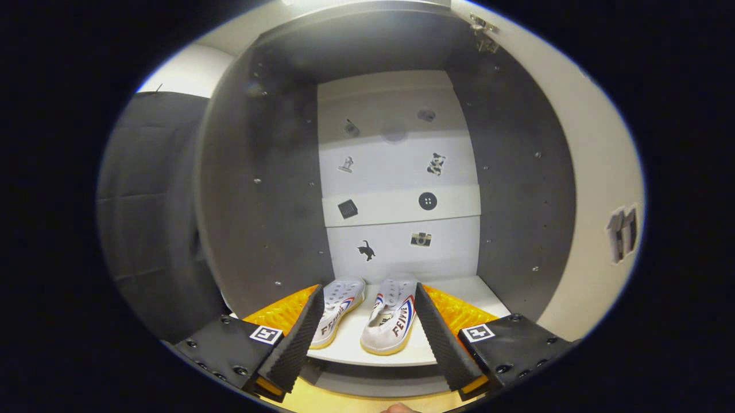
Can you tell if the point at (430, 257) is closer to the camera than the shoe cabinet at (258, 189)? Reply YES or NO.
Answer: NO
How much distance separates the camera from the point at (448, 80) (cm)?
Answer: approximately 32.9 cm
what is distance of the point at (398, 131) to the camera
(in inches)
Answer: approximately 14.6 in
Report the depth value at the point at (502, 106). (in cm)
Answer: approximately 17.6 cm
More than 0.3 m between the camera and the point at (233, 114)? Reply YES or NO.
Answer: NO
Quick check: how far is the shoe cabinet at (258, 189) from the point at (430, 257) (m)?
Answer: approximately 0.347 m
